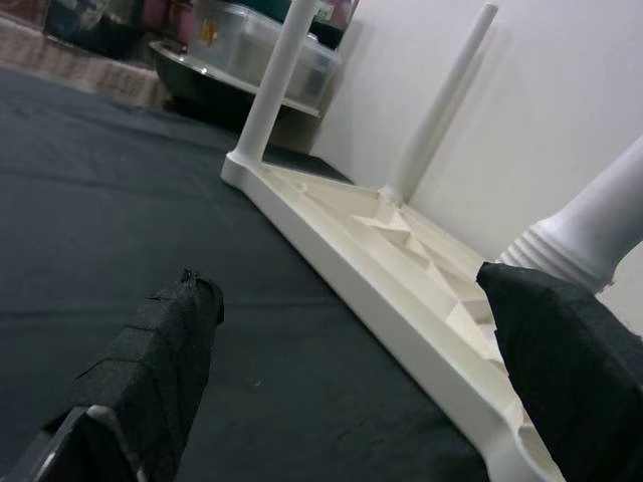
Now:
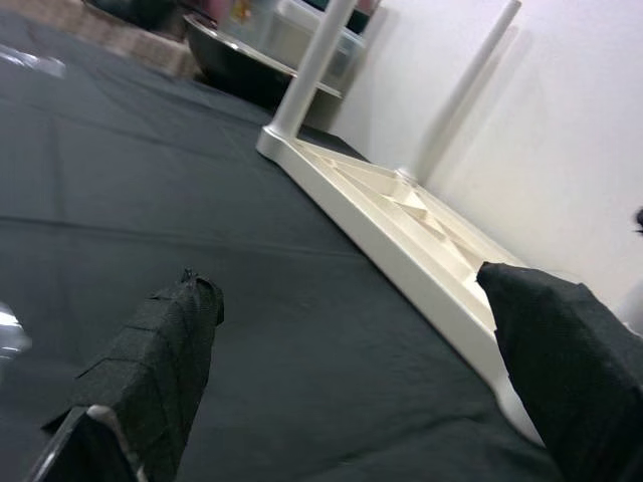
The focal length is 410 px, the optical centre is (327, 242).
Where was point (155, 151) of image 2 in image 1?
[87, 193]
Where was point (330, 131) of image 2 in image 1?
[311, 153]
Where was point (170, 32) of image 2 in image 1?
[140, 60]
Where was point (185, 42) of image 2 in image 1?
[154, 69]
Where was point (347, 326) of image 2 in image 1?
[300, 394]
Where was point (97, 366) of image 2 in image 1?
on the gripper
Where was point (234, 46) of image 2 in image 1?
[203, 70]
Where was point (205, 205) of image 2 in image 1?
[138, 254]
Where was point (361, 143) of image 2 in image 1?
[344, 163]
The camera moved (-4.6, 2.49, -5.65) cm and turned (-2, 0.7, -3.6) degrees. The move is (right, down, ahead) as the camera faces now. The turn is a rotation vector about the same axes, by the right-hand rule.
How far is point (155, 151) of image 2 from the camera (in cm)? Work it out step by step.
In image 1: (87, 193)
Lens distortion: small
Without the rotation = (87, 193) rotated by (2, -0.7, 3.6) degrees = (83, 163)
Disparity in x = 83 - 155 = -72 px
Pixels from centre = 83 - 327 = -244 px
Depth = (focal length * move right - pixels from centre * move ahead) / disparity = (410 * (-4.6) - (-244) * (-5.65)) / (-72) = (-1886 - 1378.6) / (-72) = -3264.6 / (-72) = 45.3 cm
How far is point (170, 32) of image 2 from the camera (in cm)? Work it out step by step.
In image 1: (140, 60)
Lens distortion: small
Without the rotation = (140, 60) rotated by (2, -0.7, 3.6) degrees = (143, 30)
Disparity in x = 143 - 170 = -27 px
Pixels from centre = 143 - 327 = -184 px
Depth = (focal length * move right - pixels from centre * move ahead) / disparity = (410 * (-4.6) - (-184) * (-5.65)) / (-27) = (-1886 - 1039.6) / (-27) = -2925.6 / (-27) = 108.4 cm
